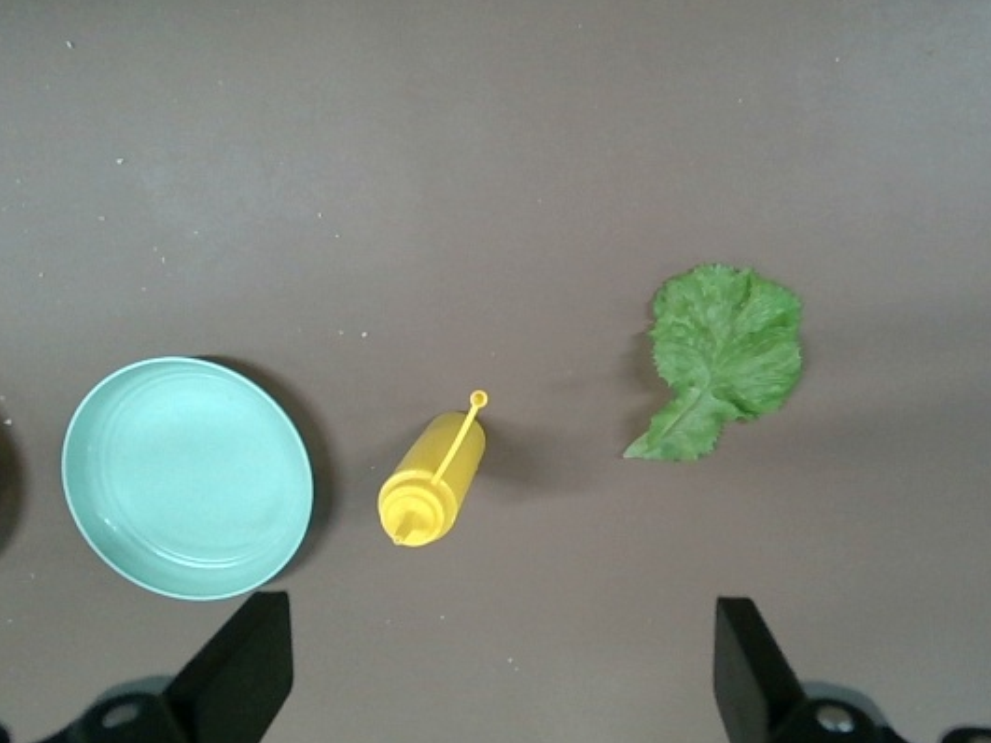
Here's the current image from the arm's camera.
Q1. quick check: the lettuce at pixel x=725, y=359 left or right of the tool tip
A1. Right

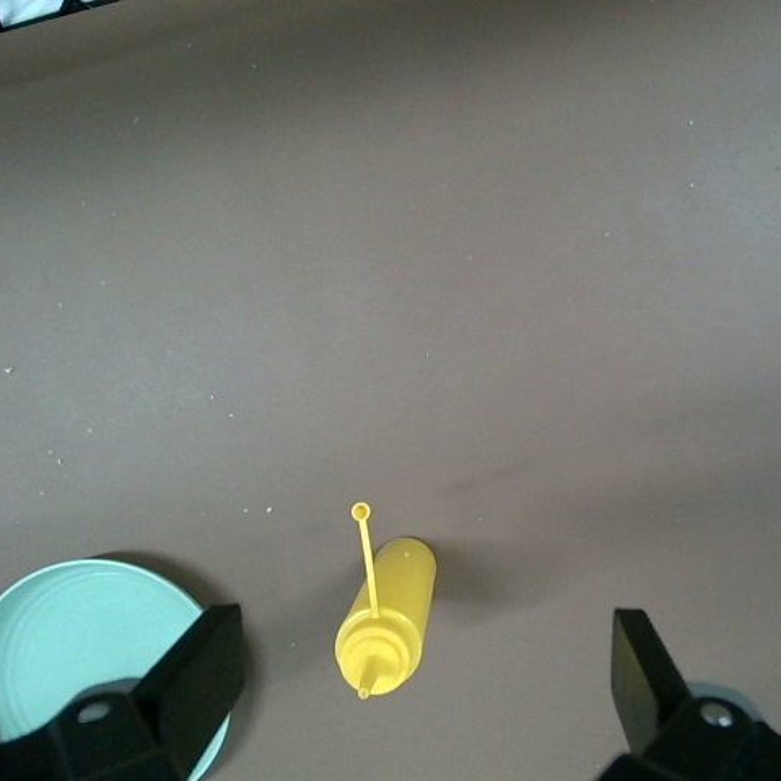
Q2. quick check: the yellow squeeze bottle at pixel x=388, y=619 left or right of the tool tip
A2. Left

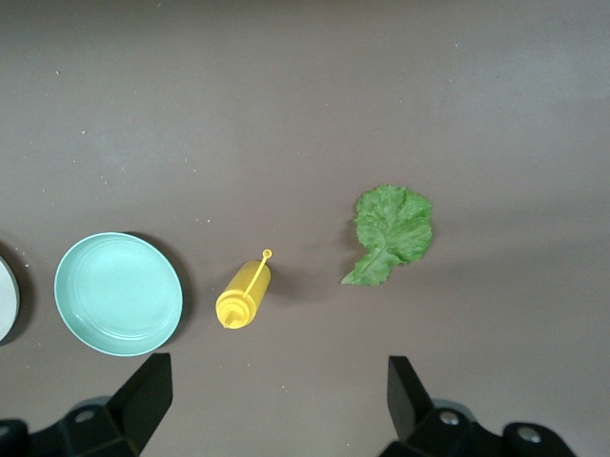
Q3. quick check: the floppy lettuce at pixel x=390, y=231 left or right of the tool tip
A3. Right

